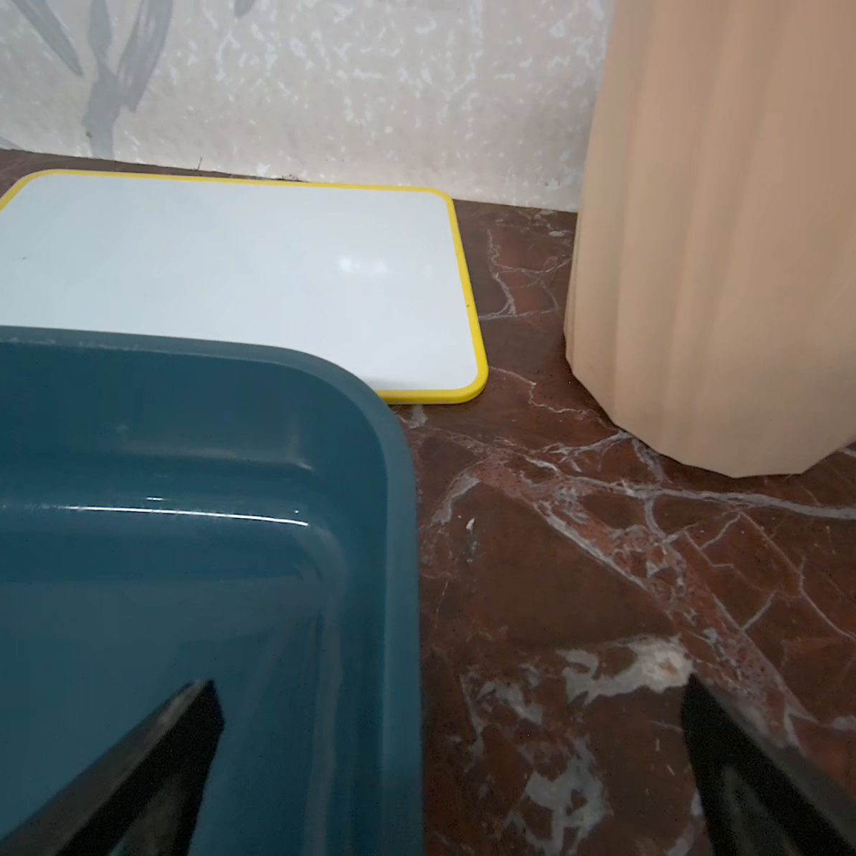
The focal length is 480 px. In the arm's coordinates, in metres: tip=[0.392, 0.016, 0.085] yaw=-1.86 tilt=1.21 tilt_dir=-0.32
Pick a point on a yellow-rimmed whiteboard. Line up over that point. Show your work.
Yellow-rimmed whiteboard: pixel (328, 272)
Where the gripper would land: (429, 780)
Error right in the picture: about -0.073 m
Error up in the picture: about 0.248 m
Picture right, in the arm's axes = (cos(yaw), sin(yaw)) = (cos(-1.86), sin(-1.86)) = (-0.285, -0.958)
Picture up, in the arm's axes = (-sin(yaw), cos(yaw)) = (0.958, -0.285)
Move = error right * picture right + error up * picture up = -0.073 * (-0.285, -0.958) + 0.248 * (0.958, -0.285) = (0.258, -0.001) m
New position = tip + move = (0.392, 0.016) + (0.258, -0.001) = (0.650, 0.015) m
Length of the move = sqrt(0.258^2 + (-0.001)^2) = 0.258 m
Lined up before moving (within 0.02 m)? 0.258 >= 0.02, so no
